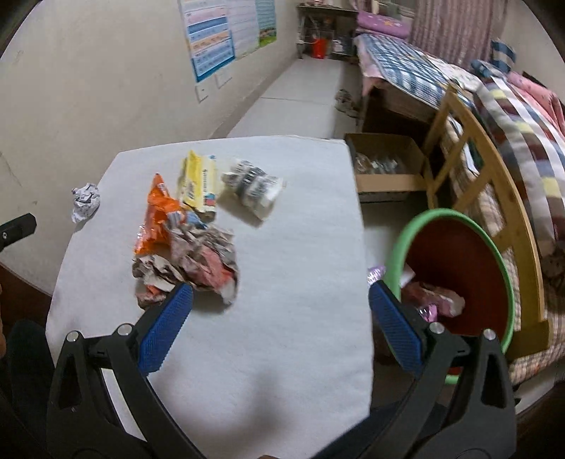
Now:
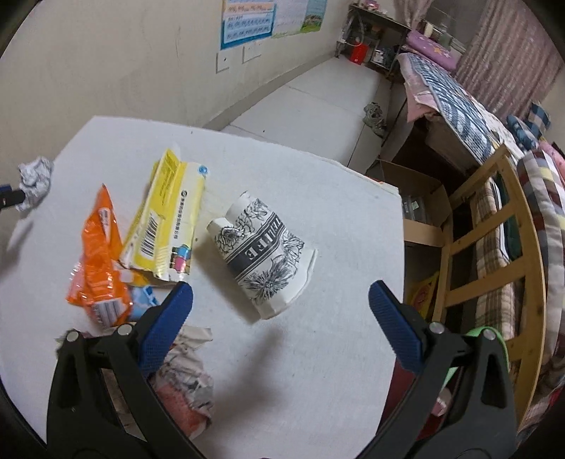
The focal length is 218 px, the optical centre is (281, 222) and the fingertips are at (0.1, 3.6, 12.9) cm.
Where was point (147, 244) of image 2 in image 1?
[190, 194]
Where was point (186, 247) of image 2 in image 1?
[212, 194]
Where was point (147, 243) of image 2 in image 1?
[190, 193]
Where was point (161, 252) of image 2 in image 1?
[198, 199]
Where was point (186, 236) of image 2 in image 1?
[211, 190]
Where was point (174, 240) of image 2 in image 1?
[204, 193]
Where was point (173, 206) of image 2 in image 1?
[199, 178]
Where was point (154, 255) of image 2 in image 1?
[194, 199]
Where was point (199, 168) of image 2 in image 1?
[210, 157]
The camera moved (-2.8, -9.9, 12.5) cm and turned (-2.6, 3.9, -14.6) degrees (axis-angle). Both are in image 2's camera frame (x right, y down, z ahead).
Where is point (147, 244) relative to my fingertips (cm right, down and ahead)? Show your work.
Same point in image 1: (190, 194)
Lens distortion: too large to triangulate
Depth ≈ 13.6 cm
Right of the camera ≈ -9.8 cm
Down from the camera ≈ 1.6 cm
Offset = (right, down, depth) - fingertips = (-9.8, 1.6, 13.6) - (0.1, 3.6, 12.9) = (-9.9, -2.0, 0.7) cm
If I closed now, would that point be between the fingertips? no
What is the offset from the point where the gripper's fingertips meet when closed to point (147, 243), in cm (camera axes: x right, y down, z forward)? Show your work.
Same point in image 1: (190, 193)
Lens distortion: too large to triangulate
Depth ≈ 13.6 cm
Right of the camera ≈ -9.8 cm
Down from the camera ≈ 1.5 cm
Offset = (right, down, depth) - fingertips = (-9.8, 1.5, 13.6) - (0.1, 3.6, 12.9) = (-9.9, -2.1, 0.7) cm
If I closed now, would that point be between the fingertips? no
